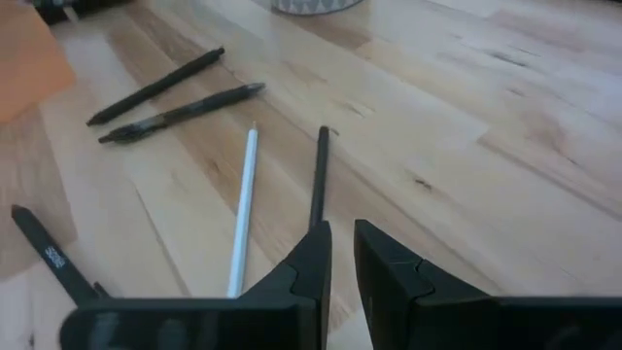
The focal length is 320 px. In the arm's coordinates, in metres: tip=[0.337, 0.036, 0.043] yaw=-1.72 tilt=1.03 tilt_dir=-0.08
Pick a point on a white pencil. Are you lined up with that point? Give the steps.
White pencil: at (238, 257)
Spot straight below the gripper: (346, 292)
Gap right in the image ≈ -0.059 m
Gap up in the image ≈ 0.021 m
Image right, in the arm's axes = (cos(yaw), sin(yaw)) = (cos(-1.72), sin(-1.72)) = (-0.149, -0.989)
Image up, in the arm's axes = (-sin(yaw), cos(yaw)) = (0.989, -0.149)
Move = gap right × image right + gap up × image up = -0.059 × (-0.149, -0.989) + 0.021 × (0.989, -0.149) = (0.030, 0.055) m
Target = tip + move = (0.337, 0.036) + (0.030, 0.055) = (0.367, 0.091) m
Distance to move = √(0.030² + 0.055²) = 0.063 m
Lined up (within 0.02 m)? 0.063 ≥ 0.02, so no
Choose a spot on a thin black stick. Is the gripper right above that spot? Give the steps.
Thin black stick: at (321, 155)
Spot straight below the gripper: (346, 292)
Gap right in the image ≈ -0.012 m
Gap up in the image ≈ 0.093 m
Image right, in the arm's axes = (cos(yaw), sin(yaw)) = (cos(-1.72), sin(-1.72)) = (-0.149, -0.989)
Image up, in the arm's axes = (-sin(yaw), cos(yaw)) = (0.989, -0.149)
Move = gap right × image right + gap up × image up = -0.012 × (-0.149, -0.989) + 0.093 × (0.989, -0.149) = (0.094, -0.002) m
Target = tip + move = (0.337, 0.036) + (0.094, -0.002) = (0.431, 0.034) m
Distance to move = √(0.094² + (-0.002)²) = 0.094 m
Lined up (within 0.02 m)? 0.094 ≥ 0.02, so no
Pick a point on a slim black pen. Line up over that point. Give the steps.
Slim black pen: at (134, 131)
Spot straight below the gripper: (346, 292)
Gap right in the image ≈ -0.163 m
Gap up in the image ≈ 0.132 m
Image right, in the arm's axes = (cos(yaw), sin(yaw)) = (cos(-1.72), sin(-1.72)) = (-0.149, -0.989)
Image up, in the arm's axes = (-sin(yaw), cos(yaw)) = (0.989, -0.149)
Move = gap right × image right + gap up × image up = -0.163 × (-0.149, -0.989) + 0.132 × (0.989, -0.149) = (0.155, 0.142) m
Target = tip + move = (0.337, 0.036) + (0.155, 0.142) = (0.492, 0.178) m
Distance to move = √(0.155² + 0.142²) = 0.210 m
Already lined up (within 0.02 m)? 0.210 ≥ 0.02, so no
